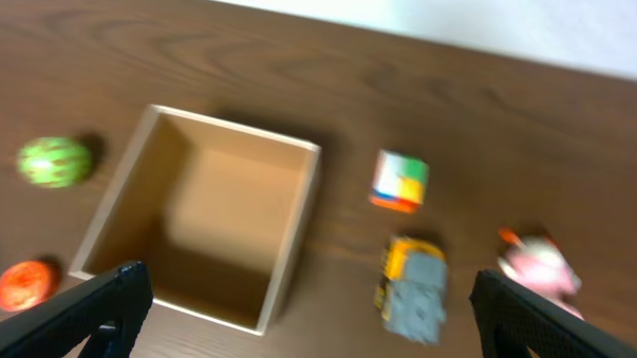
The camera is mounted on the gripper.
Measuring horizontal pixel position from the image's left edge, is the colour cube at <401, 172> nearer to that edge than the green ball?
no
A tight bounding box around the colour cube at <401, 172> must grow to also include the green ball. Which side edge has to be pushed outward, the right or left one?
left
